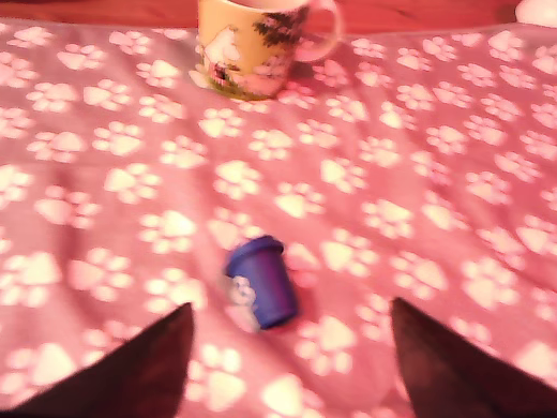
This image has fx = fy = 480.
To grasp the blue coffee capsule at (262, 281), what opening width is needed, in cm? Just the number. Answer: 3
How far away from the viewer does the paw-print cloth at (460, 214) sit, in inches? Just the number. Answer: 13
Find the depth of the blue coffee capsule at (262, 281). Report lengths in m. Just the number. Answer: 0.25
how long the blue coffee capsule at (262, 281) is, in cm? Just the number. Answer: 5
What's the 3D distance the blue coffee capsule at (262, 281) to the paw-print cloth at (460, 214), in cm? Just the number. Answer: 16
